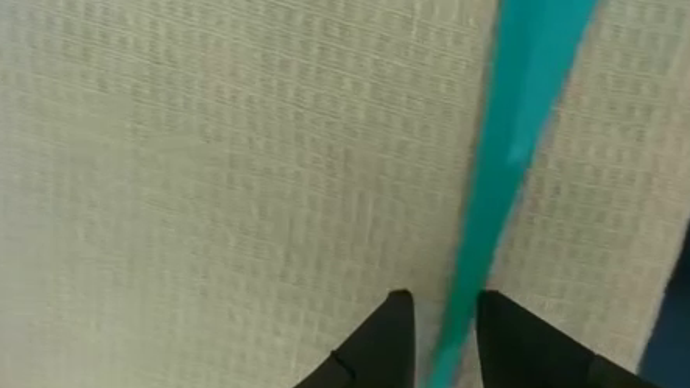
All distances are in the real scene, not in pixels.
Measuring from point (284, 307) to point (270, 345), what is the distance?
0.034 ft

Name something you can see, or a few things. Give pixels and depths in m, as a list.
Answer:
- mat [134, 178]: 0.114 m

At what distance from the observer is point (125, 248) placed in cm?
11.8

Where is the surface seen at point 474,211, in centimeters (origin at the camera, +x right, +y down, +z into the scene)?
(2.7, 0.4, 10.2)

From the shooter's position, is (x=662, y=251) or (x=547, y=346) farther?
(x=662, y=251)

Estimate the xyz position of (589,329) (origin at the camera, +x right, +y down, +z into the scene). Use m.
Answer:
(0.054, 0.030, 0.104)

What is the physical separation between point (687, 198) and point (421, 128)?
56 mm

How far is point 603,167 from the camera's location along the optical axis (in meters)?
0.096

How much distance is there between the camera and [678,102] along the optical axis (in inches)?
3.57

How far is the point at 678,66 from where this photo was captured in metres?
0.089

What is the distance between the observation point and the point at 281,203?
4.27 inches

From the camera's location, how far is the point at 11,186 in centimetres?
11.9

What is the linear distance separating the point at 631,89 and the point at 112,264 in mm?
116

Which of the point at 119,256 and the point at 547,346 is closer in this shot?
the point at 547,346

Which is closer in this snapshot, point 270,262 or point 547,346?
point 547,346

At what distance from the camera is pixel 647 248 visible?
0.321ft

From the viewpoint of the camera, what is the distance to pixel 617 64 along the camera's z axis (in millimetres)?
91
